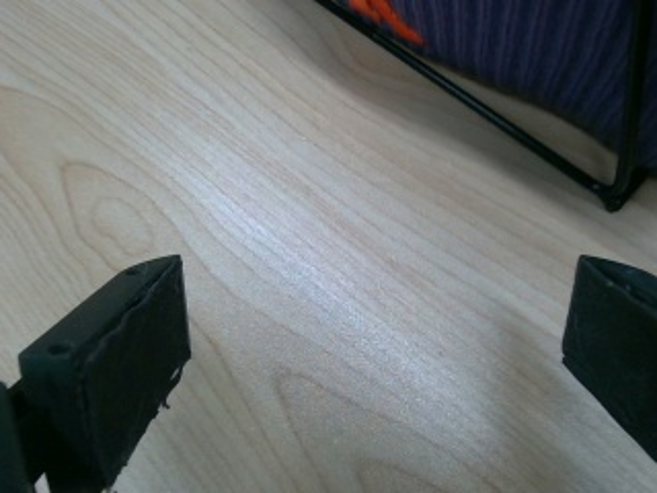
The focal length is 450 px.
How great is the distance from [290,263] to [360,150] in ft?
0.140

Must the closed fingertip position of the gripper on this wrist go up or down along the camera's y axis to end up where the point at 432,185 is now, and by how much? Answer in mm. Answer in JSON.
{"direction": "up", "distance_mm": 25}

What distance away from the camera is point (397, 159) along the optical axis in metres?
0.137

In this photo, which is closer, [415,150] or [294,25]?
[415,150]

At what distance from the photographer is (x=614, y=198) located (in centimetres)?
12.3

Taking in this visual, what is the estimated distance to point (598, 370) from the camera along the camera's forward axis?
0.263 feet

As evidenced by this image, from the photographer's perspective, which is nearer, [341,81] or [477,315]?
[477,315]

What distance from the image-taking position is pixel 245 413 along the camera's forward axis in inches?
4.32

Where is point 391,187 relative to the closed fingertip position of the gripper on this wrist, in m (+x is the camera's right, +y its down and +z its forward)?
(0.008, -0.024, 0.021)

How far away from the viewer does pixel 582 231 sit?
0.124 m

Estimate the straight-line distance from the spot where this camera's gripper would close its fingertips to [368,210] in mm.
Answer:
25

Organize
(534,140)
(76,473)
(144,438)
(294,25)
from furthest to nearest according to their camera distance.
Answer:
(294,25)
(534,140)
(144,438)
(76,473)

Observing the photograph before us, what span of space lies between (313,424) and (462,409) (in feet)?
0.119

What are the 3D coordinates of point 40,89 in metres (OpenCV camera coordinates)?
(-0.101, -0.055, 0.158)

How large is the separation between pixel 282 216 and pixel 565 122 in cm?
9.4

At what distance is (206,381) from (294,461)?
0.030 meters

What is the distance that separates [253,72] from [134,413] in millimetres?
121

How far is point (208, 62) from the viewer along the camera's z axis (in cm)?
15.8

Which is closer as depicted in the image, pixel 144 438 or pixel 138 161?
pixel 144 438

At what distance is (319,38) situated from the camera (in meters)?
0.160

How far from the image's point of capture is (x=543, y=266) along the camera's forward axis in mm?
121

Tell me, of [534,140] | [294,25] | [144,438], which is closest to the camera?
[144,438]

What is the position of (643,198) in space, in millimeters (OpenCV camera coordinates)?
(92, -14, 127)

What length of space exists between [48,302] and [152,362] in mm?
68

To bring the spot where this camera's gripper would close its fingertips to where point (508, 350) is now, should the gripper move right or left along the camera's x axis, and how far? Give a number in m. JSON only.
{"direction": "right", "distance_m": 0.034}

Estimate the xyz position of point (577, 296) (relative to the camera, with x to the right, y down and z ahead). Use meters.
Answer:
(0.048, 0.010, 0.085)

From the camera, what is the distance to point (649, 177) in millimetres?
130
